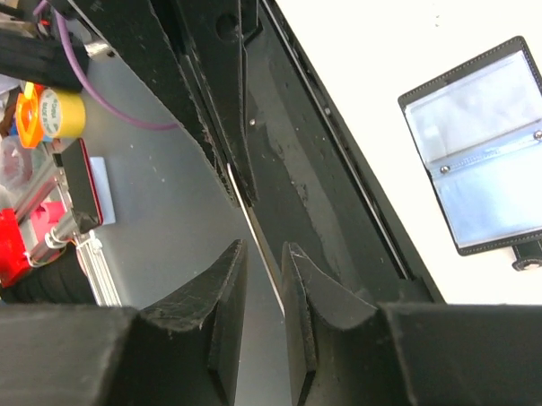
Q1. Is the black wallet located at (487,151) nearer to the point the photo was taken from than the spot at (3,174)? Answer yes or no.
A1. Yes

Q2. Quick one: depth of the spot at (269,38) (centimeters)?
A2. Approx. 40.9 cm

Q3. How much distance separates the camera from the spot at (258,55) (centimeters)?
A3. Approx. 41.9 cm

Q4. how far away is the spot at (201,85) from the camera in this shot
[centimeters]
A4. Approx. 12.3 cm

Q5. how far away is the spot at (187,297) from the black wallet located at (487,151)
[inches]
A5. Approx. 11.8 in

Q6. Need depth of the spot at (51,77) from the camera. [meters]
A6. Approx. 0.608 m

